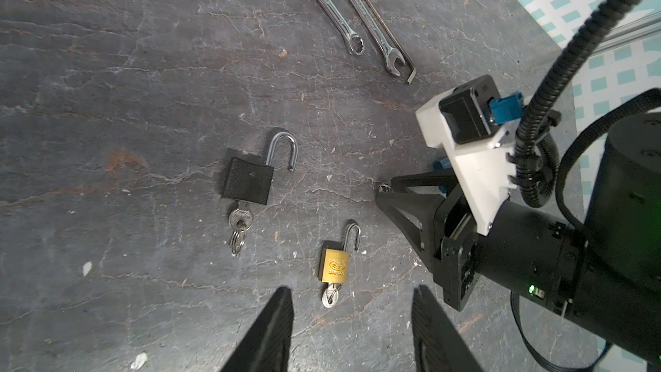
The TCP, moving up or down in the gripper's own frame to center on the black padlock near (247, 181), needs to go 2.5 cm down.
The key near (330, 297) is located 15.7 cm from the end effector's fingertips.
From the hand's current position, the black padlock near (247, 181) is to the left.
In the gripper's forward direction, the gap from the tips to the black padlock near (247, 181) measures 11.0 cm.
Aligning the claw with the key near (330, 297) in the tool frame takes 1.5 cm left and 12.5 cm down.
